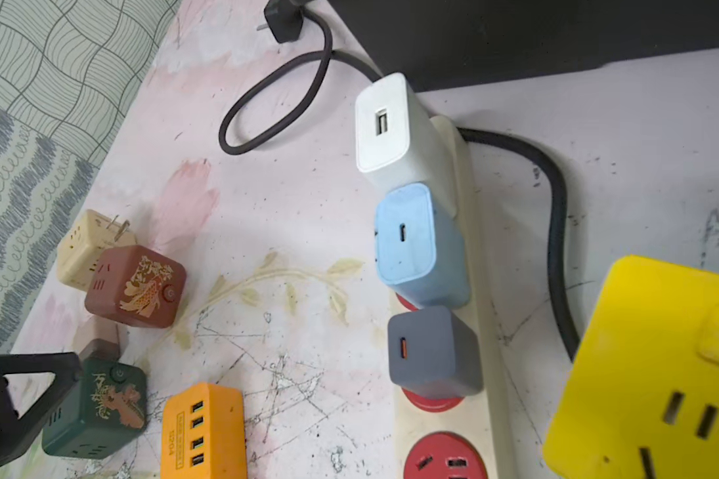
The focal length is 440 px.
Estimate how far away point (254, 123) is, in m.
0.43
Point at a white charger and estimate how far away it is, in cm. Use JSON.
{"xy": [402, 151], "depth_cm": 18.3}
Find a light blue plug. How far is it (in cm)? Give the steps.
Pixel: (419, 241)
Edge pixels: (376, 252), (463, 241)
Apparent span = sqrt((463 - 376)^2 + (252 - 241)^2) = 88 px
Real span ≈ 3.9 cm
Distance from the camera = focal length * real span / apparent span = 440 * 3.9 / 88 = 19.5 cm
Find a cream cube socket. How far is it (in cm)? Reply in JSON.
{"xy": [96, 233], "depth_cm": 43.9}
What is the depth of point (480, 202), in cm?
25.5
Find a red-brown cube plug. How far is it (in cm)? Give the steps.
Pixel: (139, 279)
Edge pixels: (94, 273), (179, 299)
Apparent span = sqrt((179 - 94)^2 + (299 - 273)^2) = 89 px
Real span ≈ 7.3 cm
Distance from the camera = focal length * real span / apparent span = 440 * 7.3 / 89 = 36.1 cm
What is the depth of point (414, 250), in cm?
18.3
